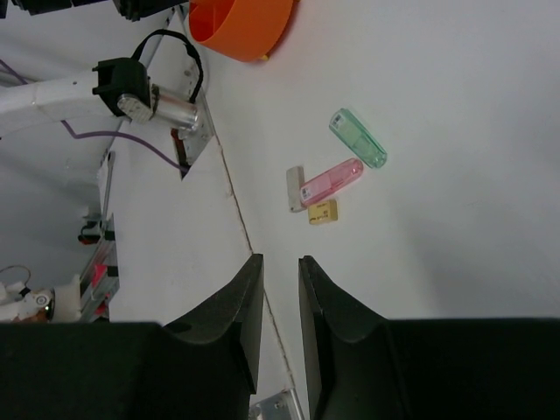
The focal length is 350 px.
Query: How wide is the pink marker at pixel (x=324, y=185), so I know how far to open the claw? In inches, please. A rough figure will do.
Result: About 1 in
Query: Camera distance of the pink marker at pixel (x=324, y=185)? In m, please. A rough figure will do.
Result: About 0.38 m
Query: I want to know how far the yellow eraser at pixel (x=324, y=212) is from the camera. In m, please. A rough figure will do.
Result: About 0.38 m
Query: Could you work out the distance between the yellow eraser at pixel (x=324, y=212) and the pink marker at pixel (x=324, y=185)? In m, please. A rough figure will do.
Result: About 0.03 m
